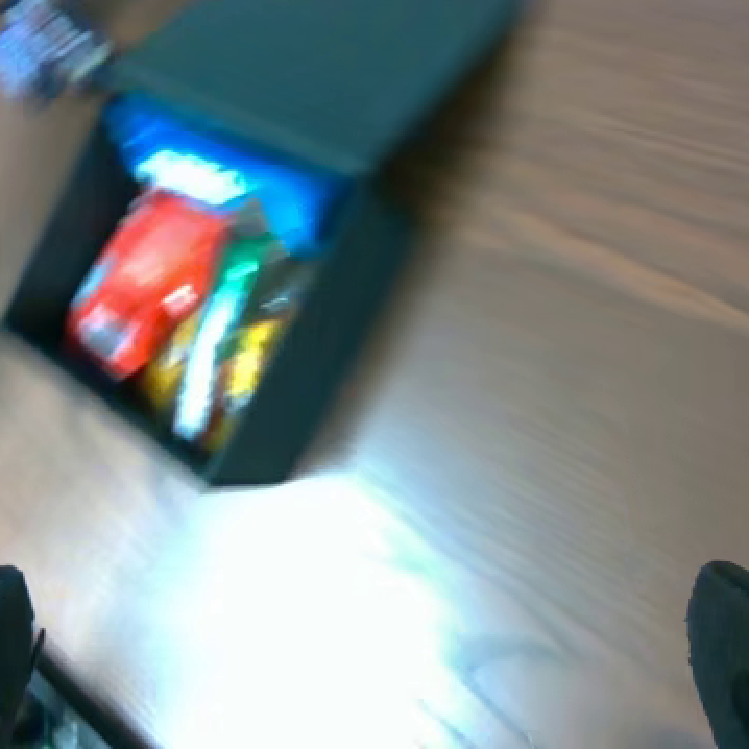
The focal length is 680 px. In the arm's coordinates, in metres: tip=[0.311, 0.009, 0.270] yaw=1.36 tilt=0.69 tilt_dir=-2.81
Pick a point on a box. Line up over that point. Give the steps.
Box: at (303, 80)
Going straight down, the gripper lands at: (567, 514)
Offset right in the image ~ -0.124 m
Offset up in the image ~ 0.235 m
Image right, in the arm's axes = (cos(yaw), sin(yaw)) = (cos(1.36), sin(1.36)) = (0.209, 0.978)
Image up, in the arm's axes = (-sin(yaw), cos(yaw)) = (-0.978, 0.209)
Move = offset right * image right + offset up * image up = -0.124 * (0.209, 0.978) + 0.235 * (-0.978, 0.209) = (-0.256, -0.072) m
New position = tip + move = (0.311, 0.009) + (-0.256, -0.072) = (0.055, -0.063) m
Distance to move = sqrt((-0.256)**2 + (-0.072)**2) = 0.266 m
Lined up before moving (within 0.02 m)? 0.266 >= 0.02, so no
